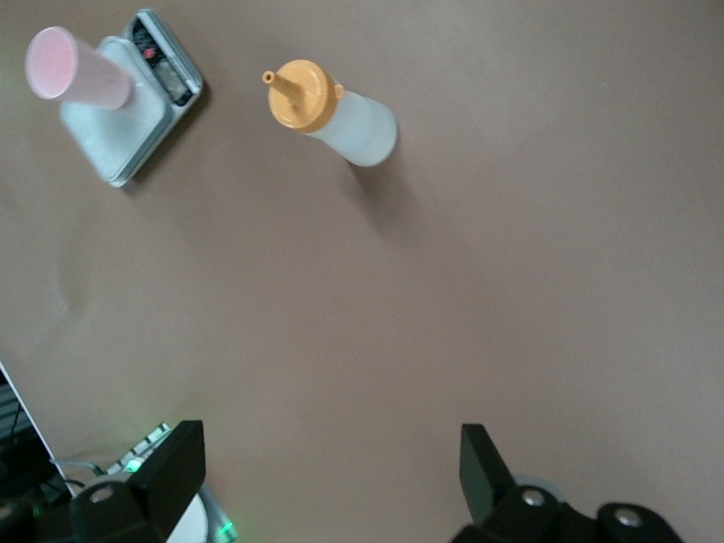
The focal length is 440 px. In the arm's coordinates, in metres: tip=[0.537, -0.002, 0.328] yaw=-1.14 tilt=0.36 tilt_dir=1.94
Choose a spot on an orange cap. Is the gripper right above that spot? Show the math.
Orange cap: at (306, 93)
Spot straight below the gripper: (460, 301)
Gap right in the image ≈ -0.097 m
Gap up in the image ≈ 0.182 m
Image right, in the arm's axes = (cos(yaw), sin(yaw)) = (cos(-1.14), sin(-1.14)) = (0.418, -0.909)
Image up, in the arm's axes = (-sin(yaw), cos(yaw)) = (0.909, 0.418)
Move = gap right × image right + gap up × image up = -0.097 × (0.418, -0.909) + 0.182 × (0.909, 0.418) = (0.125, 0.164) m
Goal = tip + move = (0.537, -0.002) + (0.125, 0.164) = (0.662, 0.162) m
Distance to move = √(0.125² + 0.164²) = 0.206 m
Lined up (within 0.02 m)? 0.206 ≥ 0.02, so no
